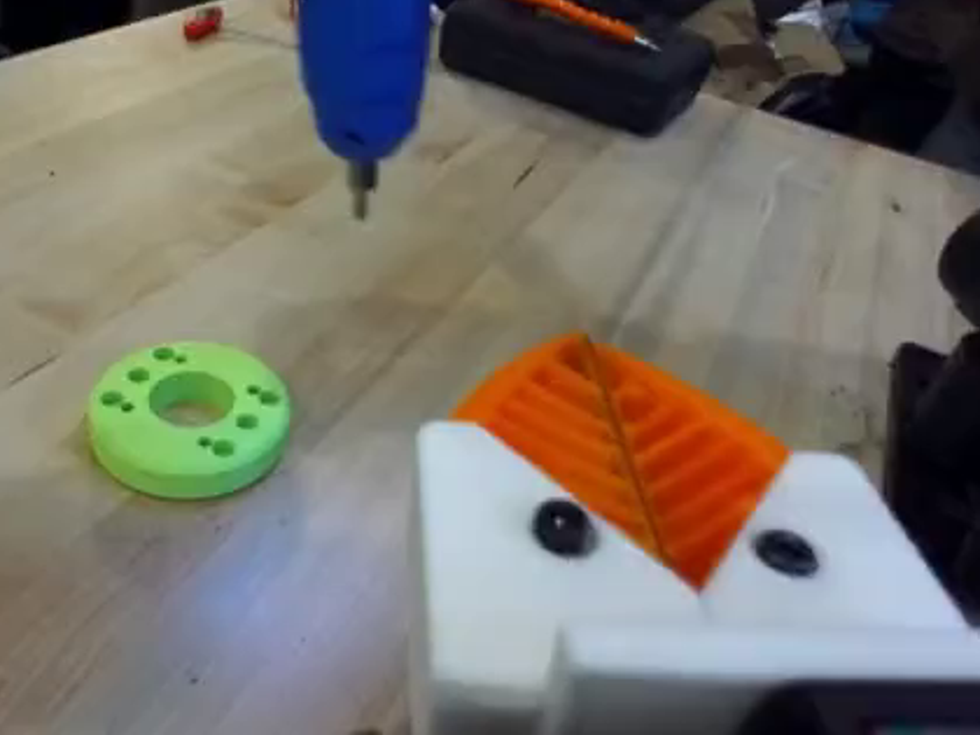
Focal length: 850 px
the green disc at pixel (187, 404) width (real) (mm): 84
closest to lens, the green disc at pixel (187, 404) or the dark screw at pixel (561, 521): dark screw
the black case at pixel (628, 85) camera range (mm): 751
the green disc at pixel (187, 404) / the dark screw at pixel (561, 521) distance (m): 0.310
